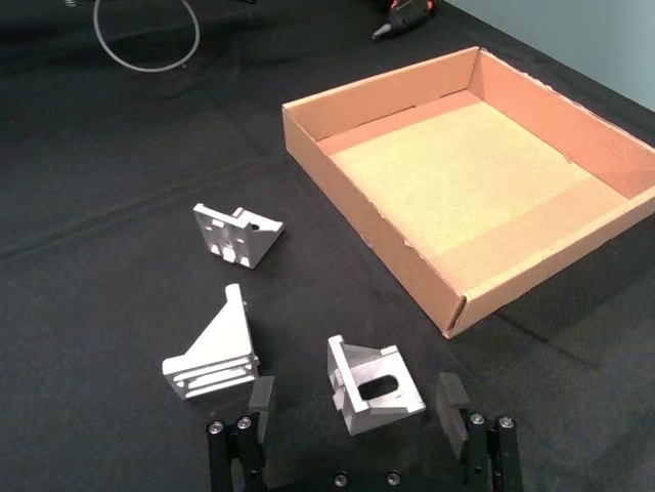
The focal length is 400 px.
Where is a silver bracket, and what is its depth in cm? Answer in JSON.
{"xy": [396, 407], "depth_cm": 19.1}
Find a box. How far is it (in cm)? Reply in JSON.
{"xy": [481, 181], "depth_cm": 30.7}
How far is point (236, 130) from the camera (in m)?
0.35
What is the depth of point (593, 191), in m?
0.30
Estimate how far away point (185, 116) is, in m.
0.36
